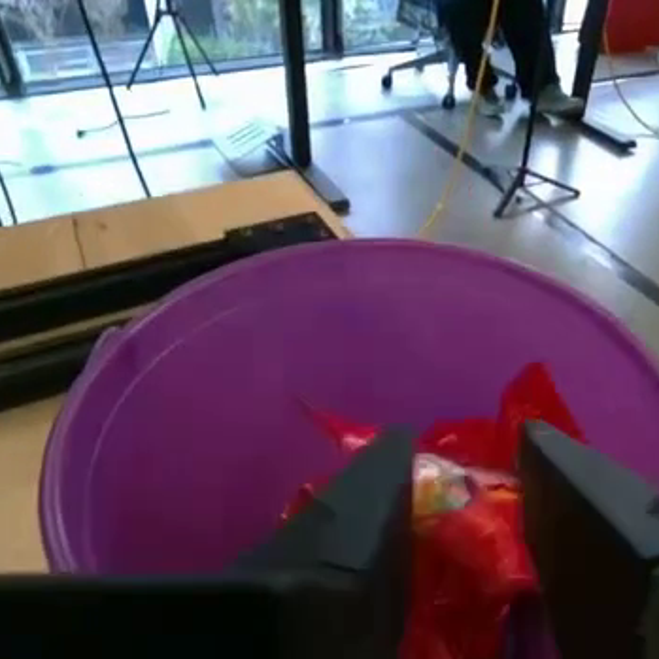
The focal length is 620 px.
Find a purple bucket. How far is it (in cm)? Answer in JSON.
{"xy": [389, 329], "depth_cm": 19.6}
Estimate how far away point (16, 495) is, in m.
0.252
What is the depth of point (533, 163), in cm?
259.2
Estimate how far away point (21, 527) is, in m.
0.241
